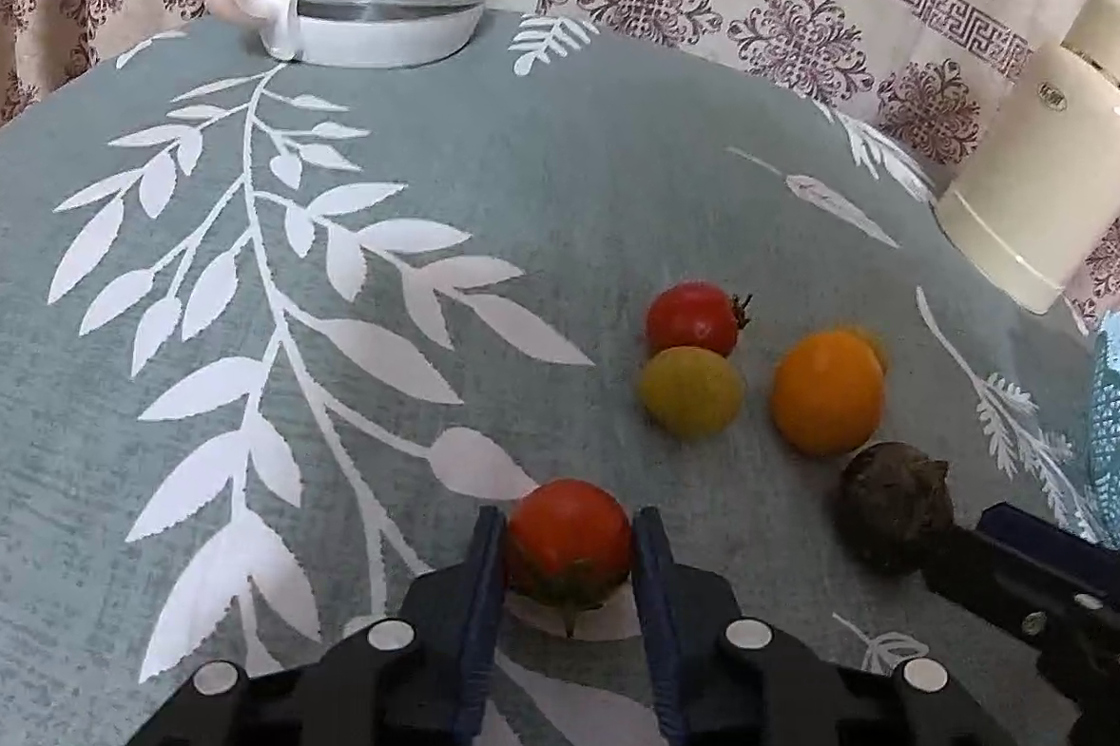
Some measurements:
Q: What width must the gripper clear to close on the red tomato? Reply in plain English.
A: The true width of the red tomato is 2.8 centimetres.
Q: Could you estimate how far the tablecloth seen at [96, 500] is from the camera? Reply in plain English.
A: The distance between the lens and the tablecloth is 10.4 centimetres.
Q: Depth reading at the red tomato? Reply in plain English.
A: From the viewpoint of this photo, the red tomato is 11.1 centimetres away.
